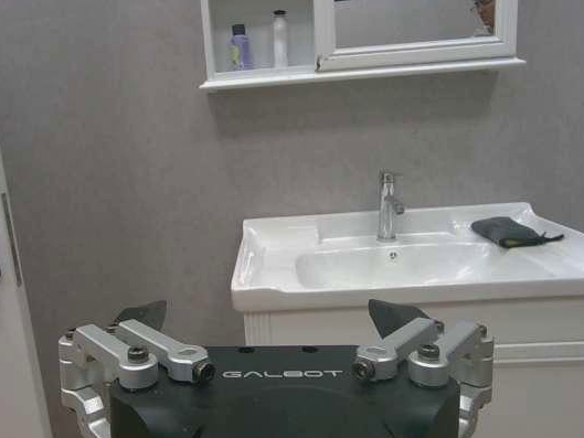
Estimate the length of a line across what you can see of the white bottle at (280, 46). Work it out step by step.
True size ≈ 13.2 cm
Edge pixels: (280, 10), (280, 67)
Apparent size = 67 - 10 = 57 px
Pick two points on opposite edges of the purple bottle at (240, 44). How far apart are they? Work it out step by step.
True size ≈ 10.6 cm
Edge pixels: (239, 24), (243, 69)
Apparent size = √((243 - 239)² + (69 - 24)²) = 45 px
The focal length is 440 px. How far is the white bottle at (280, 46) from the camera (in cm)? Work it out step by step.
Depth = focal length × true size / apparent size = 440 × 13.2 / 57 = 101.9 cm
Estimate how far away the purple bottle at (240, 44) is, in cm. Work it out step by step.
Depth = focal length × true size / apparent size = 440 × 10.6 / 45 = 103.6 cm
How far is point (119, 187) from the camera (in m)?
1.17
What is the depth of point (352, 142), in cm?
111.5
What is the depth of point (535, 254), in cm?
93.7
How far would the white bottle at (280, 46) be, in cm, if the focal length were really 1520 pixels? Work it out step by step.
Depth = focal length × true size / apparent size = 1520 × 13.2 / 57 = 352.0 cm
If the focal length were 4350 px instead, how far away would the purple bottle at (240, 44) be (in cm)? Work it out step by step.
Depth = focal length × true size / apparent size = 4350 × 10.6 / 45 = 1024.7 cm
